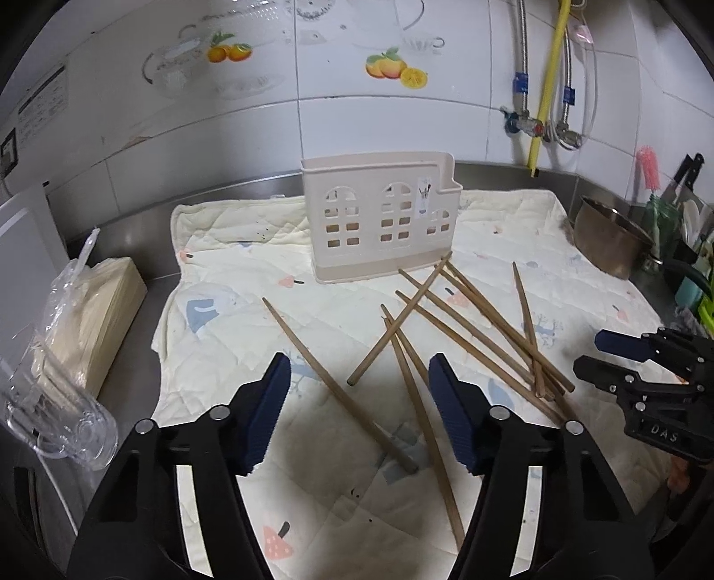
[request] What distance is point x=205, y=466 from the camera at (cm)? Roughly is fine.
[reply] 5
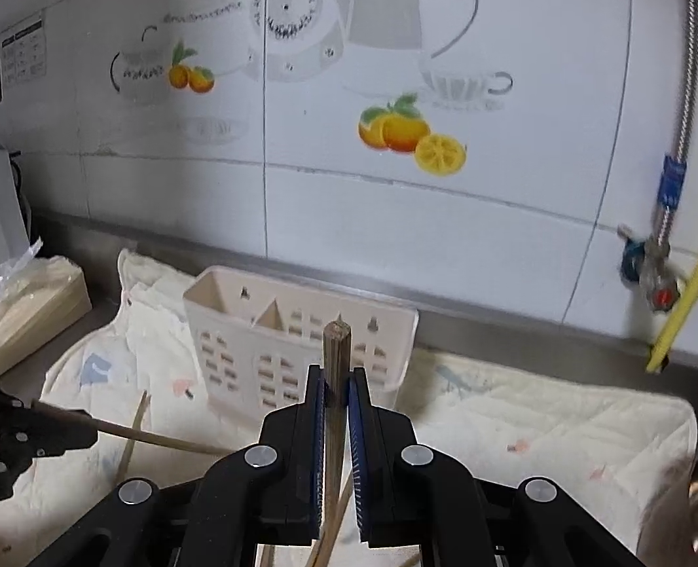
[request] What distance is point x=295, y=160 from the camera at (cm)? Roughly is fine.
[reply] 39
